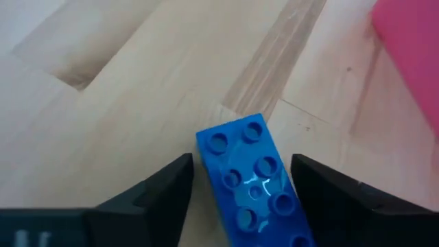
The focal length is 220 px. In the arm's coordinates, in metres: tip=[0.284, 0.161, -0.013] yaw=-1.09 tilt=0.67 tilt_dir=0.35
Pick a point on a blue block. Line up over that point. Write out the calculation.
Blue block: pixel (253, 178)
Going straight down, the gripper lands at: (242, 163)
Error right in the image ≈ 0.000 m
Error up in the image ≈ -0.009 m
Image right, in the arm's axes = (cos(yaw), sin(yaw)) = (cos(-1.09), sin(-1.09)) = (0.462, -0.887)
Image up, in the arm's axes = (-sin(yaw), cos(yaw)) = (0.887, 0.462)
Move = error right · image right + error up · image up = 0.000 · (0.462, -0.887) + (-0.009) · (0.887, 0.462) = (-0.008, -0.004) m
Goal = tip + move = (0.284, 0.161) + (-0.008, -0.004) = (0.276, 0.157) m
Length of the move = √((-0.008)² + (-0.004)²) = 0.009 m
Already lined up (within 0.02 m)? 0.009 < 0.02, so yes
